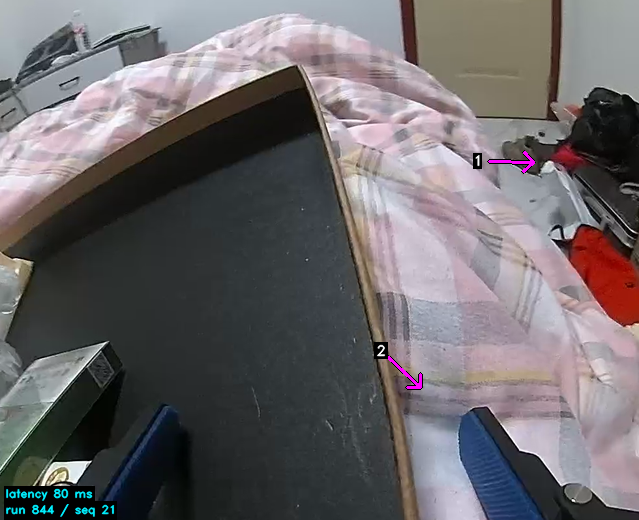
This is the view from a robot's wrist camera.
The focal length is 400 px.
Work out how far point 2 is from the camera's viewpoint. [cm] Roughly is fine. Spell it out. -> Eleven centimetres
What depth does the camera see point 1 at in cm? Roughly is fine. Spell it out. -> One hundred twenty-six centimetres
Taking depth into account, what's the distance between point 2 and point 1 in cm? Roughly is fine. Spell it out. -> One hundred forty-two centimetres
